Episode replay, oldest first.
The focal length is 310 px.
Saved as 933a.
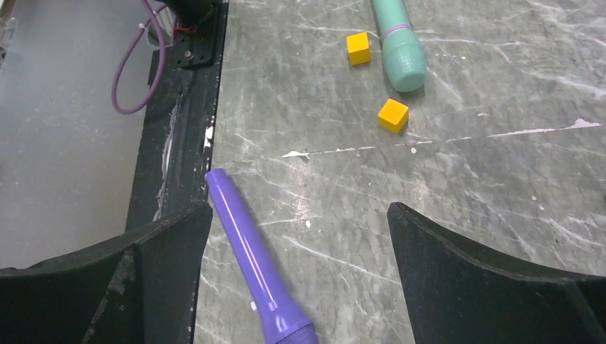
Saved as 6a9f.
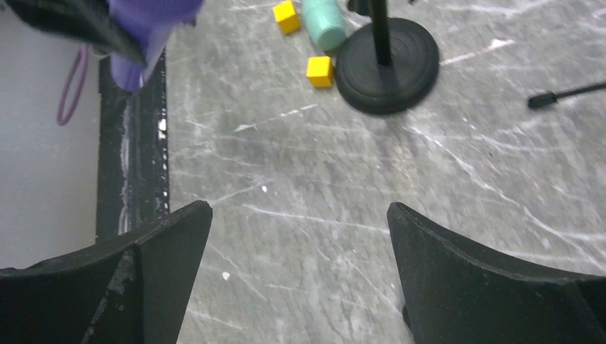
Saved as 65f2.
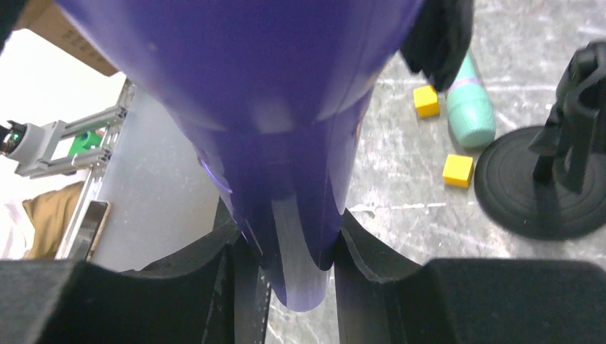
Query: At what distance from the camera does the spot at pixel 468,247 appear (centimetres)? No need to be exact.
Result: roughly 31cm
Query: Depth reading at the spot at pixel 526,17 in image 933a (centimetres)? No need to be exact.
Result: roughly 35cm
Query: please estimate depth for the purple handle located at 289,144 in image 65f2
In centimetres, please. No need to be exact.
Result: roughly 5cm
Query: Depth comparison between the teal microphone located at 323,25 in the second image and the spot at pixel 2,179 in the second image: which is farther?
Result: the spot at pixel 2,179 in the second image
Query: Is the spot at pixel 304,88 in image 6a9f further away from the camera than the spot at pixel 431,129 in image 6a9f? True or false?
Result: true
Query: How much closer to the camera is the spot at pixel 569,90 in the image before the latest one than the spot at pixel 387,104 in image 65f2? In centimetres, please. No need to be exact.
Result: 13cm
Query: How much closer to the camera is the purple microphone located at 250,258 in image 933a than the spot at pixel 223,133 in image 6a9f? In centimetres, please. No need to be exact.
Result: 8cm
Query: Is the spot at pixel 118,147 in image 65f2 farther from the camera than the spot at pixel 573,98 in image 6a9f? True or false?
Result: true
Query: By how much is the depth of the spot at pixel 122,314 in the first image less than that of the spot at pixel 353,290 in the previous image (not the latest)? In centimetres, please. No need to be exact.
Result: 22cm
